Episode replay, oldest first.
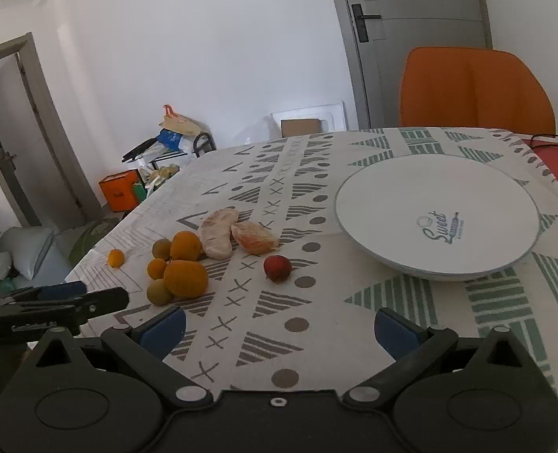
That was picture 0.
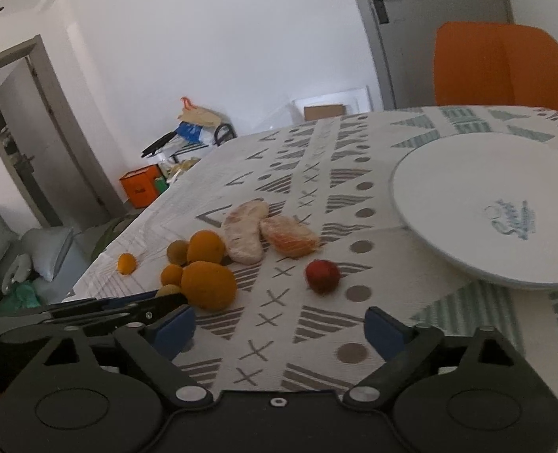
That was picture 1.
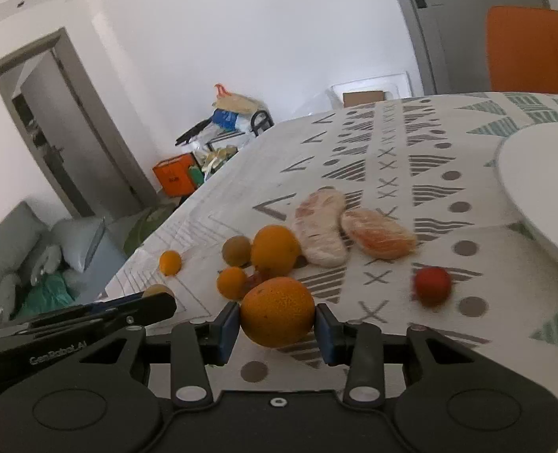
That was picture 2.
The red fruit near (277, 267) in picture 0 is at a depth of 0.261 m.
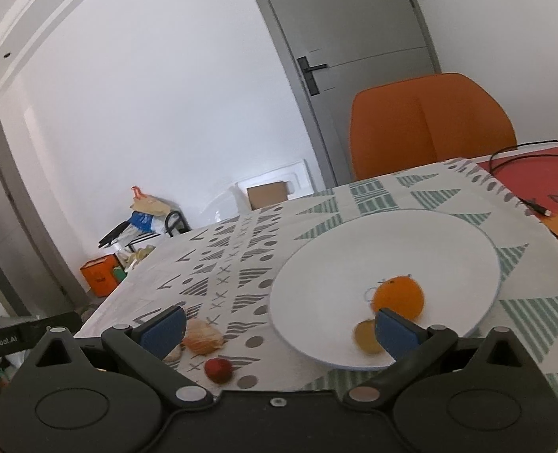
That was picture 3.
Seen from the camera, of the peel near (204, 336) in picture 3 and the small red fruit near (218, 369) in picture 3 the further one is the peel.
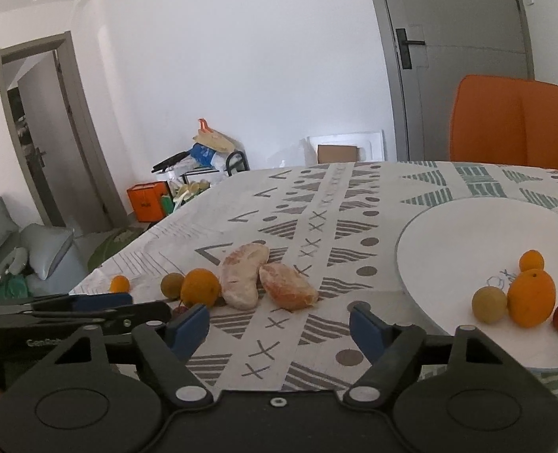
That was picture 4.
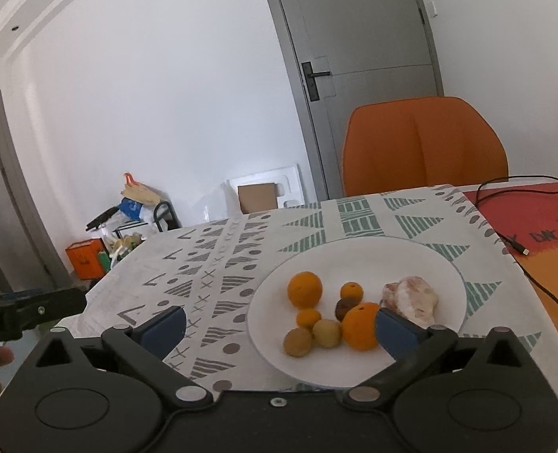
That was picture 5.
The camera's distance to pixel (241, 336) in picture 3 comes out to 0.285 m.
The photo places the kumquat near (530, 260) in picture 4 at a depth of 0.177 m.
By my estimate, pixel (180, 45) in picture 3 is 1.511 m from the camera.
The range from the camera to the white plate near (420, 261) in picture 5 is 0.285 m.
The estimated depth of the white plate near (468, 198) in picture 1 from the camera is 0.224 m.
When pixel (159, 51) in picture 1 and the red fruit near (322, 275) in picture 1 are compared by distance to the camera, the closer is the red fruit near (322, 275) in picture 1.
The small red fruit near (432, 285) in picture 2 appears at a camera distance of 0.146 m.
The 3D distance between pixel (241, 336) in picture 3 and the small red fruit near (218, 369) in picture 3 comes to 0.059 m.
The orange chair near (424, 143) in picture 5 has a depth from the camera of 0.733 m.
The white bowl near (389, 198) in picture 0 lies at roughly 0.309 m from the camera.
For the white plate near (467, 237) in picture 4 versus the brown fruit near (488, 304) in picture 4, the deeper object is the white plate.
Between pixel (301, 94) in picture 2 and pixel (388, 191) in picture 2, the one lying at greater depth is pixel (301, 94) in picture 2.
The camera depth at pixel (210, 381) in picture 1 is 0.173 m.
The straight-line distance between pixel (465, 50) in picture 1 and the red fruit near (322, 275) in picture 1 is 0.712 m.
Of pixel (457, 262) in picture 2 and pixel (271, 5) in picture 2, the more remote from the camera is pixel (271, 5) in picture 2.
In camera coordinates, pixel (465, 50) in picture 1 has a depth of 0.520 m.
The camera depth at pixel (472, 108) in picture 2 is 0.327 m.
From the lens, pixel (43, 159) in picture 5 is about 1.994 m away.
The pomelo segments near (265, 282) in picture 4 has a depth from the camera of 0.254 m.
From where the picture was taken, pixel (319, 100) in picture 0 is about 1.669 m away.
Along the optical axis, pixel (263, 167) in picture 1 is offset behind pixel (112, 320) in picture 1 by 0.276 m.
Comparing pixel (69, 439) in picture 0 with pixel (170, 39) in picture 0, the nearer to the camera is pixel (69, 439) in picture 0.
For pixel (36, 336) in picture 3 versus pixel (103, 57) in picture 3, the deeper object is pixel (103, 57) in picture 3.
